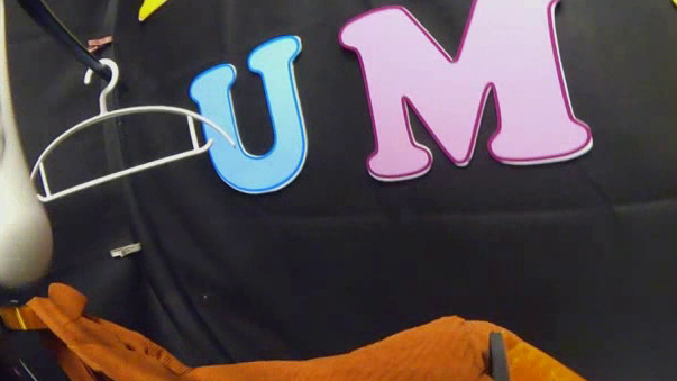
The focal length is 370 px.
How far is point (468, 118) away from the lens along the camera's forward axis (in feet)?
1.465

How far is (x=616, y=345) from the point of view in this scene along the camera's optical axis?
1.420ft

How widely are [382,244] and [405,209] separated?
0.089 metres

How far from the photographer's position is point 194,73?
72.3cm

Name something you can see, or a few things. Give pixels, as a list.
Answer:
- freed hanger [107,114]

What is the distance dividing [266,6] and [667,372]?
1.140 meters

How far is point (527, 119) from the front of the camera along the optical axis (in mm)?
402

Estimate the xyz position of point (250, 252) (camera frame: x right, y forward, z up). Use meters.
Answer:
(-0.207, 0.786, -0.154)

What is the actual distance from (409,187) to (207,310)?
79.2cm

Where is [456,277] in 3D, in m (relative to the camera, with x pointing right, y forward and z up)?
(0.183, 0.543, -0.162)

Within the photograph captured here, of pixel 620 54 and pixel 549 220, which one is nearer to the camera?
pixel 620 54

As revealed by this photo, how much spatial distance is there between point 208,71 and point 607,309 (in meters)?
0.908

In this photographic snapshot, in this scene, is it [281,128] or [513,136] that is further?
[281,128]

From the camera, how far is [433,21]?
43.5 centimetres

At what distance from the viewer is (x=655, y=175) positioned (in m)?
0.328

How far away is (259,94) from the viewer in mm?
642

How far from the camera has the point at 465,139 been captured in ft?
1.509

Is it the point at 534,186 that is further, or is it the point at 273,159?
the point at 273,159
